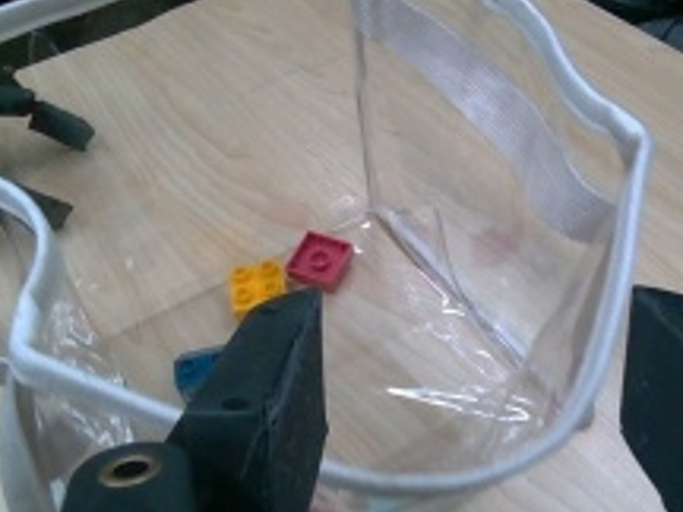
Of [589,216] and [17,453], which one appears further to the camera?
[589,216]

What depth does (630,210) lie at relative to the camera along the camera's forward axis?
0.575ft

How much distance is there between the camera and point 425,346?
390 mm

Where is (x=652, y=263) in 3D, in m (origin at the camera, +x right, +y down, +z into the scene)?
(0.195, 0.005, 0.411)

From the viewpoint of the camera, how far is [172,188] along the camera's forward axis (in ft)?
1.63

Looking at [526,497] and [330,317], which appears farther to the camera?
[330,317]

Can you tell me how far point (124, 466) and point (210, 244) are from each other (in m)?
0.40

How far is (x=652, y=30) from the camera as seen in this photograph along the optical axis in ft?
5.59

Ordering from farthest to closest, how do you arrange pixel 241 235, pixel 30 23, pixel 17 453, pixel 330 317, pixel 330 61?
1. pixel 330 61
2. pixel 241 235
3. pixel 330 317
4. pixel 30 23
5. pixel 17 453

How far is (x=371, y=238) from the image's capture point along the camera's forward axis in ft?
1.47

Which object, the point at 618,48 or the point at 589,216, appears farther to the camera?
the point at 618,48

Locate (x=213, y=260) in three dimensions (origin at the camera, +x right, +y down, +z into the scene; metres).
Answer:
(-0.080, 0.004, 0.449)

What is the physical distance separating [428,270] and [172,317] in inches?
6.19

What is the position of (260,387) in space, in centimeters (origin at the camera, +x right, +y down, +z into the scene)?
(-0.9, 1.5, 7.7)

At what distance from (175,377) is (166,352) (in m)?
0.05

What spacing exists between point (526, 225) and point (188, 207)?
0.749 feet

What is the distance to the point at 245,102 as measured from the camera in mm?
554

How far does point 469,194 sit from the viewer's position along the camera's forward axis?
1.502ft

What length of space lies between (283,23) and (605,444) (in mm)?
442

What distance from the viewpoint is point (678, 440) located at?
81 millimetres

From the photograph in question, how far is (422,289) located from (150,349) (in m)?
0.16

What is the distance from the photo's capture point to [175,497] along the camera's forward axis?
0.06 meters

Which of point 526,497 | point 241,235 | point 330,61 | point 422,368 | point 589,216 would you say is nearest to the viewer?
point 589,216
